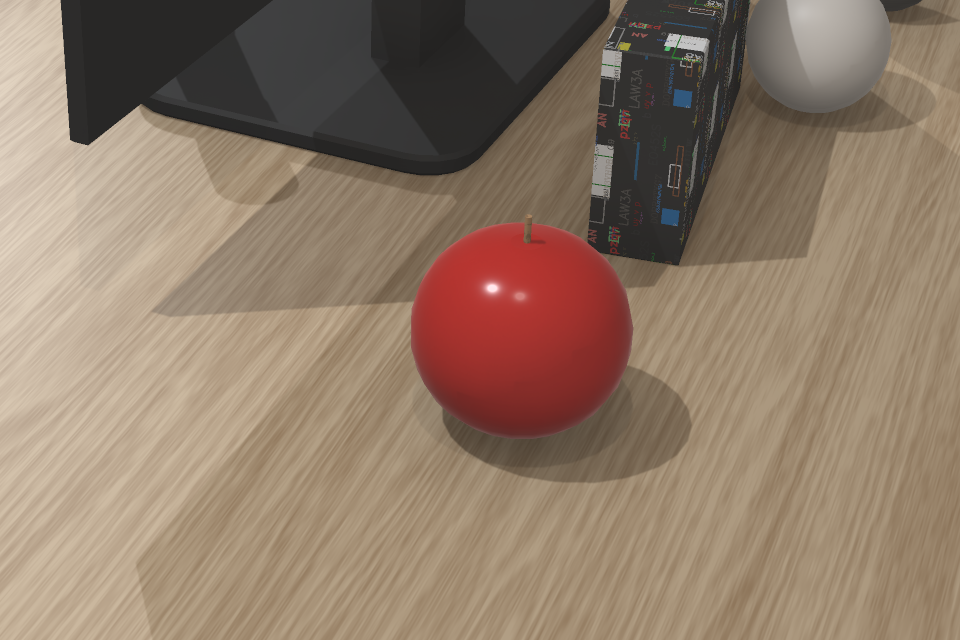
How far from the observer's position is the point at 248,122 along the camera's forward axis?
3.090ft

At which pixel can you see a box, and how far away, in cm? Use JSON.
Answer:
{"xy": [662, 121], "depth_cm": 83.5}

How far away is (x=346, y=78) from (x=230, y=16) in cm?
13.1

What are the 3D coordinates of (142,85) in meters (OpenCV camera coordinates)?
(-0.128, -0.089, 0.799)

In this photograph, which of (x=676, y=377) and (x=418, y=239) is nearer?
(x=676, y=377)

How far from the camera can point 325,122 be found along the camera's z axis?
940 mm

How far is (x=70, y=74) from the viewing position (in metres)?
0.759

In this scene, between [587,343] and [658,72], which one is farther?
[658,72]

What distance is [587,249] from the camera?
0.741 m

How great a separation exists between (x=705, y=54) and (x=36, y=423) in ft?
0.966

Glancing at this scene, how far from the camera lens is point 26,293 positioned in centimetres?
82.8

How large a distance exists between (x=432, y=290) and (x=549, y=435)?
0.220 ft

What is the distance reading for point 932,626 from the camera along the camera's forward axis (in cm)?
68.2

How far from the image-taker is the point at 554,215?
899 millimetres

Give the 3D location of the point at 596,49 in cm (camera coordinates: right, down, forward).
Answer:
(5.8, -13.3, 104.1)

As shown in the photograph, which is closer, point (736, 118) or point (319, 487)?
point (319, 487)

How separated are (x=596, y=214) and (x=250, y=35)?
23.7cm

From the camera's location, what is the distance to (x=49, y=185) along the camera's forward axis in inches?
35.49
